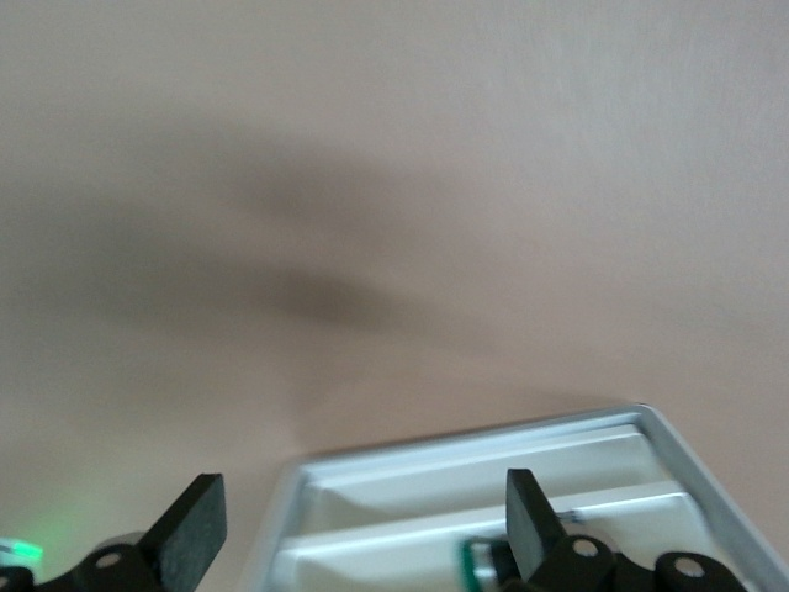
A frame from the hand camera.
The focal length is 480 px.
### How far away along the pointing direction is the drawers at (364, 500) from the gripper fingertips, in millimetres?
198 millimetres more.

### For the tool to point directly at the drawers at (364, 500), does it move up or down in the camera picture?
Down in the wrist-cam view.

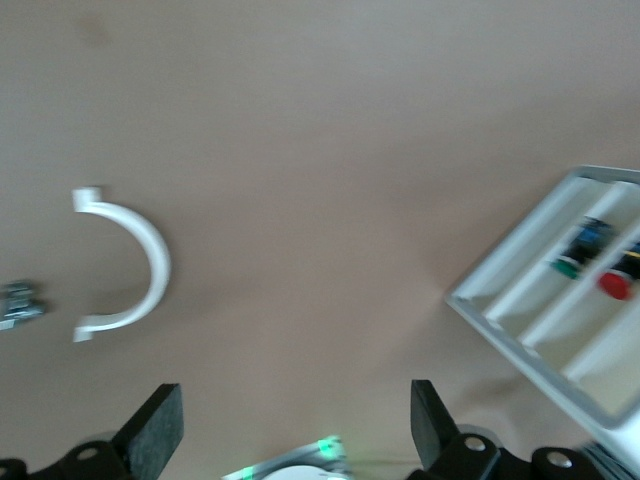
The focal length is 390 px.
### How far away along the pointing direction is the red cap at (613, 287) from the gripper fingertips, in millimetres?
268 millimetres more.

